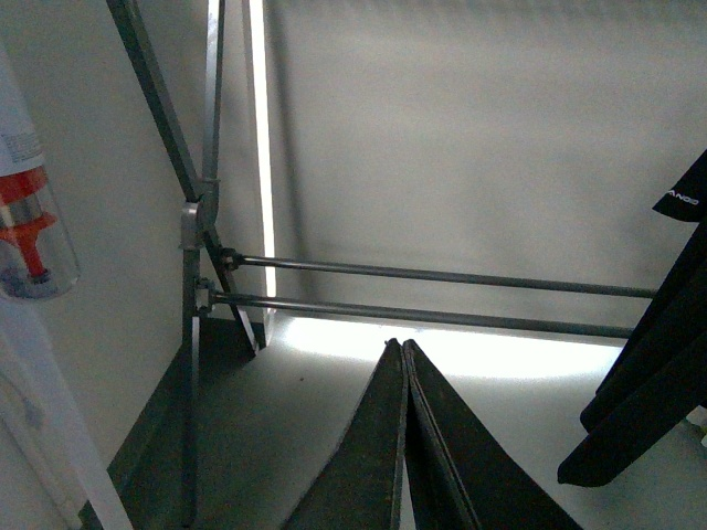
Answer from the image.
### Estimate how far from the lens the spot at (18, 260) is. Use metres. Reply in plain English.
Looking through the camera, the spot at (18, 260) is about 0.521m away.

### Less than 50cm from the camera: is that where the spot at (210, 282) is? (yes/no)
no

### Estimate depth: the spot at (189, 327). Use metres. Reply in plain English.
The estimated depth of the spot at (189, 327) from the camera is 1.029m.

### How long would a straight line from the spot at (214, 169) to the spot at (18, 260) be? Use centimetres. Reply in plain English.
The spot at (18, 260) lies at a distance from the spot at (214, 169) of about 53.5cm.

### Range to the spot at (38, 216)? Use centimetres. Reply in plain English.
From where the picture was taken, the spot at (38, 216) is about 51.5cm away.

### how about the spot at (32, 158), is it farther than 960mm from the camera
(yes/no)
no

